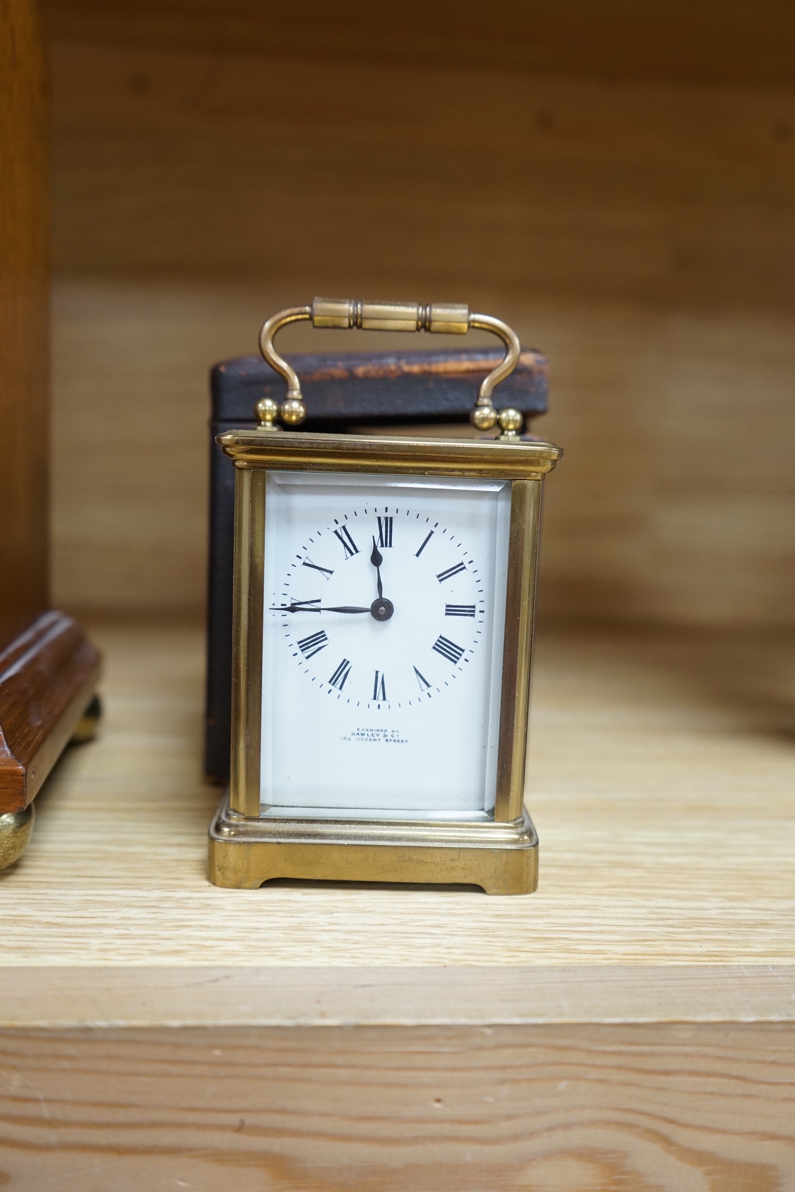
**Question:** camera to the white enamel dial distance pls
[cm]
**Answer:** 36.6 centimetres.

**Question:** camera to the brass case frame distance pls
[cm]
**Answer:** 36.0 centimetres.

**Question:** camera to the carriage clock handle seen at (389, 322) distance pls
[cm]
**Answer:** 35.6 centimetres.

